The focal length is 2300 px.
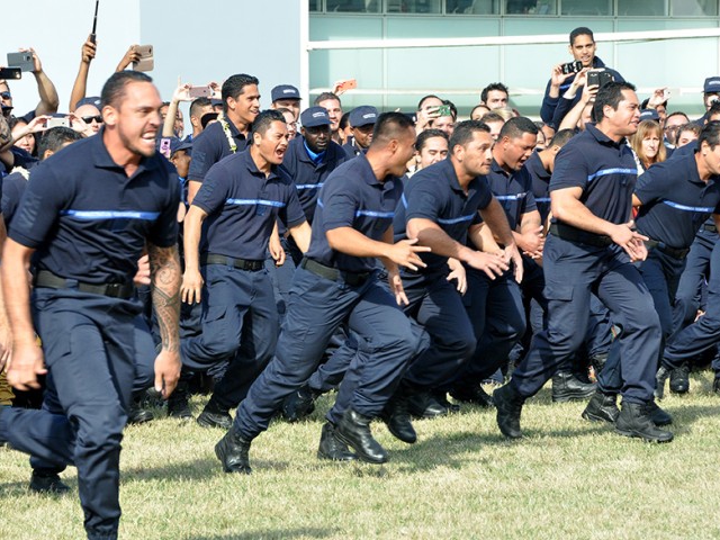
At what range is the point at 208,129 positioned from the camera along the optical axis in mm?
18688

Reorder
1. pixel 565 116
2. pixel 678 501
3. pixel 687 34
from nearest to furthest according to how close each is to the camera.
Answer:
pixel 678 501, pixel 565 116, pixel 687 34

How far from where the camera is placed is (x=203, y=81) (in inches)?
1219

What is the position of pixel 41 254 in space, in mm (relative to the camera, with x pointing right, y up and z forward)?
(-1403, 67, 10101)

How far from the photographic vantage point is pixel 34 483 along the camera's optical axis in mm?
12868

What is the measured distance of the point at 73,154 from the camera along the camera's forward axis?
9937 mm

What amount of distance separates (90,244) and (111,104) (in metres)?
0.62

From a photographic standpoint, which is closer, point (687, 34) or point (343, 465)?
point (343, 465)

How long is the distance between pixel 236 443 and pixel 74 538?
2.75 metres

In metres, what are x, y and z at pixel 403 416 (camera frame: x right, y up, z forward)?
(0.29, -0.98, 15.32)

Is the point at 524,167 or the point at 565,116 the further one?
the point at 565,116

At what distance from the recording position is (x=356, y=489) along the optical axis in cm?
1301

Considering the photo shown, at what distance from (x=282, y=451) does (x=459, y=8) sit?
21.6 metres

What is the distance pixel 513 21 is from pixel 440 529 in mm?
25541

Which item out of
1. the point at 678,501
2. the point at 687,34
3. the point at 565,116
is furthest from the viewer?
the point at 687,34

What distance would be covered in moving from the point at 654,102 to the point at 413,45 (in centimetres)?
998

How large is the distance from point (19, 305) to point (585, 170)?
6.89 meters

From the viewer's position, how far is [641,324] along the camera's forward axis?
15607 millimetres

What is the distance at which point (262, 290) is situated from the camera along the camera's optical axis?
1642 cm

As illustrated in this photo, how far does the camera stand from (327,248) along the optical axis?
13.6 m

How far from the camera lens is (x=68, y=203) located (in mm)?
9812

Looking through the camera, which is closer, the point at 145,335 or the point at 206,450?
the point at 145,335

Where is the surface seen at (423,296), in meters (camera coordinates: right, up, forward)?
(0.43, -0.18, 15.52)
